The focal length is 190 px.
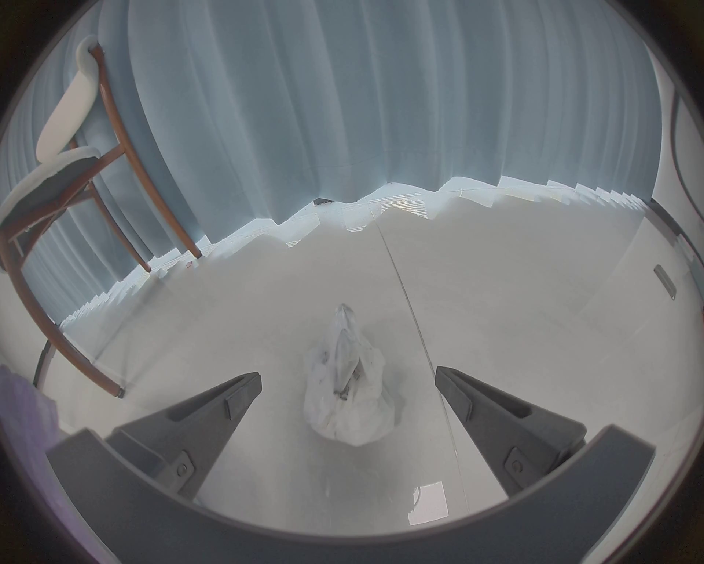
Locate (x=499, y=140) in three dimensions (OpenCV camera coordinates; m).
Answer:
(0.357, -0.339, 0.314)

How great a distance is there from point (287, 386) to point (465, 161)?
1.995 feet

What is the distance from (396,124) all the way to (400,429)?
0.519m

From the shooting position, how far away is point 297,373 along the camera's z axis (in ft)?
0.644

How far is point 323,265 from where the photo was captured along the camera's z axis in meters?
0.317

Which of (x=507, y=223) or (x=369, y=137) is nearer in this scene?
(x=507, y=223)

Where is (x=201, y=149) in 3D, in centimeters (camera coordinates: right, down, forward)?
(-35.3, -31.4, 31.8)

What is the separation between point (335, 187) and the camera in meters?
0.404

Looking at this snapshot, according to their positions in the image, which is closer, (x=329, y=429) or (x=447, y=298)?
(x=329, y=429)

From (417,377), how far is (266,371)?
17.2cm

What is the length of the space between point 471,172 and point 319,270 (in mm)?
477

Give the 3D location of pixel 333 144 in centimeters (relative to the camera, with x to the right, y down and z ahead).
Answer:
(-3.4, -27.0, 32.3)

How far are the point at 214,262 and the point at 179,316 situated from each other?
16.6cm

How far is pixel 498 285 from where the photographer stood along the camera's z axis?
0.219m

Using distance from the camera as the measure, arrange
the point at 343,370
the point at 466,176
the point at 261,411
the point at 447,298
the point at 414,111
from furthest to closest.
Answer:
the point at 466,176
the point at 414,111
the point at 447,298
the point at 261,411
the point at 343,370

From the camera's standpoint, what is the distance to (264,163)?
328 millimetres

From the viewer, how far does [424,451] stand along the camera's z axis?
0.124 metres

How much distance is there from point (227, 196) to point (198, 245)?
0.198 m

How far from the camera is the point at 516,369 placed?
14.6 centimetres

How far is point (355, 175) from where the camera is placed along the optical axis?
0.368 m

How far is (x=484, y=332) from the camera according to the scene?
0.183 meters

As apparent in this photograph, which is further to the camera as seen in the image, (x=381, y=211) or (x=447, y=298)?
(x=381, y=211)

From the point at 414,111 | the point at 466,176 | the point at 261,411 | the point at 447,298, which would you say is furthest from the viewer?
the point at 466,176
